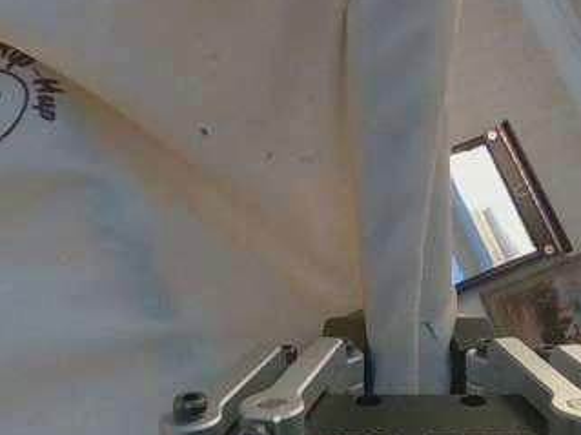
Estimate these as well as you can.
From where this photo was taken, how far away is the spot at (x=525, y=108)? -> about 369 cm
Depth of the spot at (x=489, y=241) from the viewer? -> about 351 cm
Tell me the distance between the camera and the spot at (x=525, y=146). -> about 364 cm
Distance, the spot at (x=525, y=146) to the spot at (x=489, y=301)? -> about 85 cm
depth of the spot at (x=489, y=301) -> about 347 cm
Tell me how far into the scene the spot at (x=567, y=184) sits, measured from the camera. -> about 356 cm
